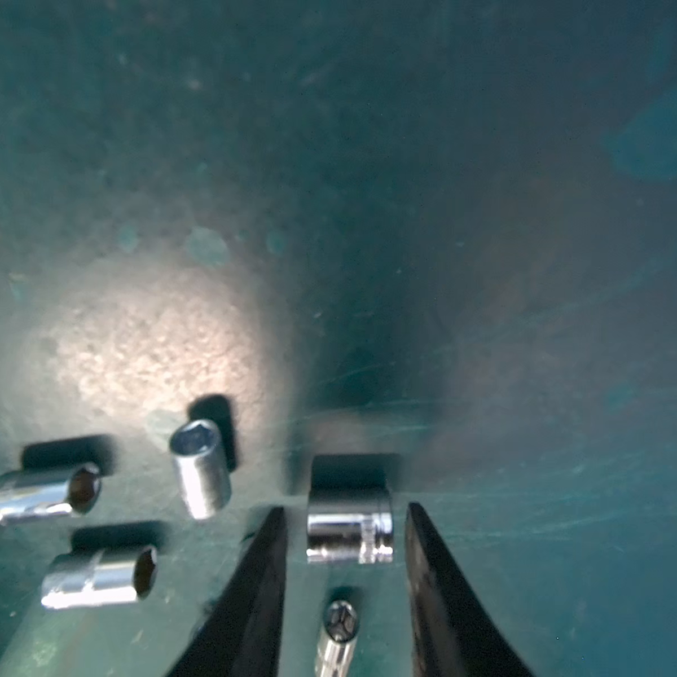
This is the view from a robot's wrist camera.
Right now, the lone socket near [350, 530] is 0.007 meters from the gripper tips.
